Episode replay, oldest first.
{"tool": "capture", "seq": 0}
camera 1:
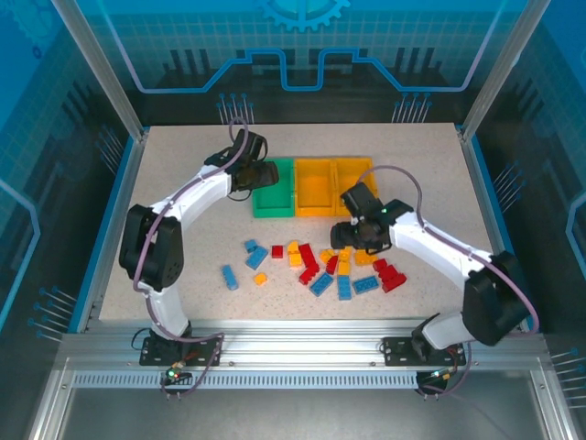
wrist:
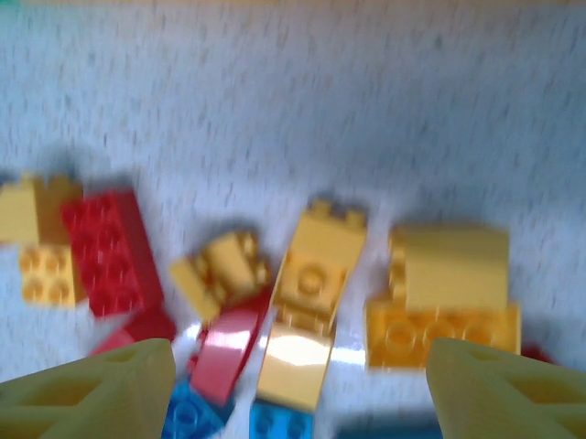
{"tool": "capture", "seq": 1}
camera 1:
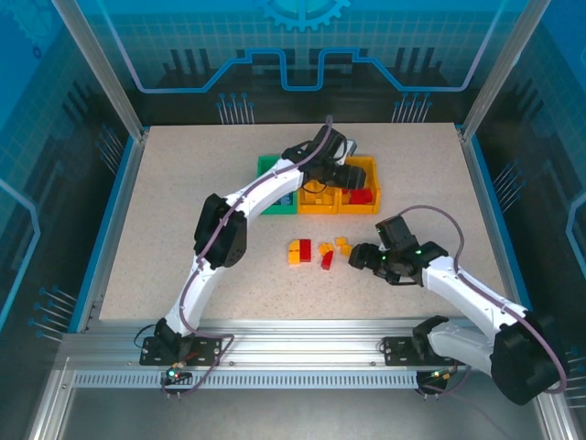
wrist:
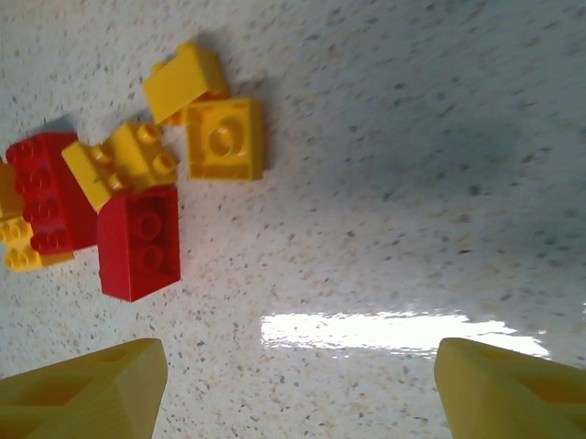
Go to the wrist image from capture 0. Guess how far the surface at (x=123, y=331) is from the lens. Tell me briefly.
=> Estimated at 17.4cm.
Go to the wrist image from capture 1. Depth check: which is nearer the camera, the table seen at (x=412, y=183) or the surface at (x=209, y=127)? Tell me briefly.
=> The table seen at (x=412, y=183) is nearer the lens.
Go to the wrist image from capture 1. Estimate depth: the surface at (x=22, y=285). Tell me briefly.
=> The camera is 25.0cm from the surface at (x=22, y=285).
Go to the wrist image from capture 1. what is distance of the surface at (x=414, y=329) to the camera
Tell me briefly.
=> Maybe 13.8cm.
